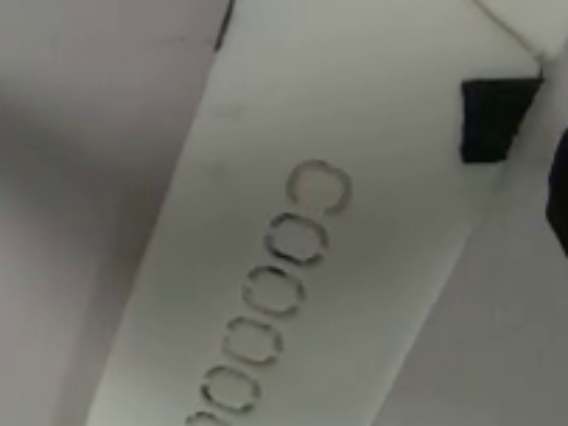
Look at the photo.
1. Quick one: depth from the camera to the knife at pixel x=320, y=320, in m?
0.148 m.
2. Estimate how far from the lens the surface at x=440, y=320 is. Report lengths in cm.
15.7 cm.
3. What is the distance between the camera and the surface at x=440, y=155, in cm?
13.6 cm.
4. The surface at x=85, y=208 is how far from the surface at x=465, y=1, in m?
0.069 m.
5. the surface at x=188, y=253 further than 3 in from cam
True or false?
True.
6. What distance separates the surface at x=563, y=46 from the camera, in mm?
137 mm.
